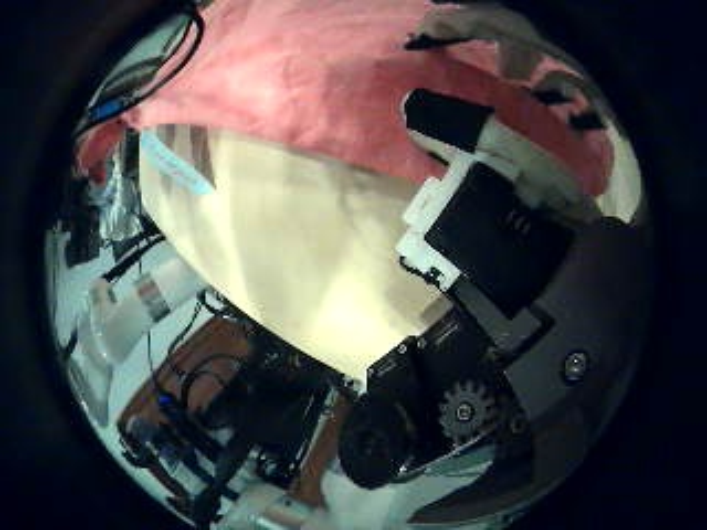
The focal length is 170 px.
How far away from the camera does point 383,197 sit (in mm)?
79

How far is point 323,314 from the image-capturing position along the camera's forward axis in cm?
13.9

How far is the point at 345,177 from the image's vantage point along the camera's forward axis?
3.18 inches

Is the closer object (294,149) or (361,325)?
(294,149)

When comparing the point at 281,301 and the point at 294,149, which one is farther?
the point at 281,301

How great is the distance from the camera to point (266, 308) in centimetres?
17.4

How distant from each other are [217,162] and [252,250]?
0.280 ft

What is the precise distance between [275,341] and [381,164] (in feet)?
1.141

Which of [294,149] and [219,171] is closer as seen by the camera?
[294,149]

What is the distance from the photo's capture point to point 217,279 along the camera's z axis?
197mm

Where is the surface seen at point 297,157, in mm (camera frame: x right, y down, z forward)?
(-29, -59, 84)

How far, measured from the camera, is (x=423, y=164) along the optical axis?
64 mm

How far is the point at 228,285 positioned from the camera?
189 mm

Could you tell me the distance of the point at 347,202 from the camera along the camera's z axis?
0.087 m

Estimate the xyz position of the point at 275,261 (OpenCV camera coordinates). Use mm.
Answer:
(-59, 1, 130)

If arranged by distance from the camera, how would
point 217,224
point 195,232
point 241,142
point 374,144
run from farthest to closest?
point 195,232 > point 217,224 > point 241,142 > point 374,144

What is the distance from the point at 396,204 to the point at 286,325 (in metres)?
0.169

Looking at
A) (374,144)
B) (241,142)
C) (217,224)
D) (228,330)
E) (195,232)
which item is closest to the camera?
(374,144)

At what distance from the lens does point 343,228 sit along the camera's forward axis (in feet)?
0.312

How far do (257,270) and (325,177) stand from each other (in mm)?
110

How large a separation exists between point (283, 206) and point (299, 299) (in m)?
0.080

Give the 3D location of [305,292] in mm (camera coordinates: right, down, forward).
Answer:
(-34, 26, 133)
